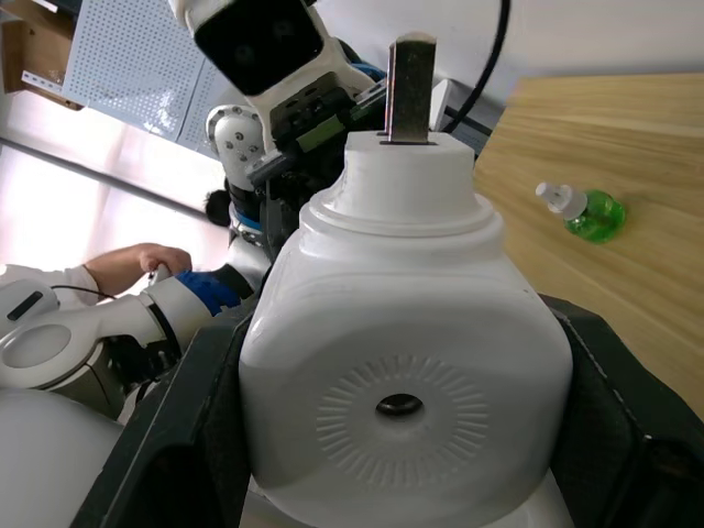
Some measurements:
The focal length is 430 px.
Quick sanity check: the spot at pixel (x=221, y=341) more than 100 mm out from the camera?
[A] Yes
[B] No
[B] No
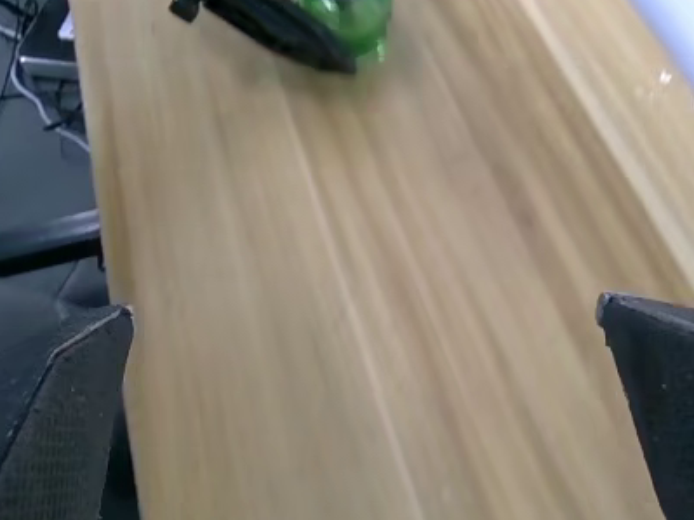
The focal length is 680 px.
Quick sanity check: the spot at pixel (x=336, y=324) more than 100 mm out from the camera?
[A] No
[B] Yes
[B] Yes
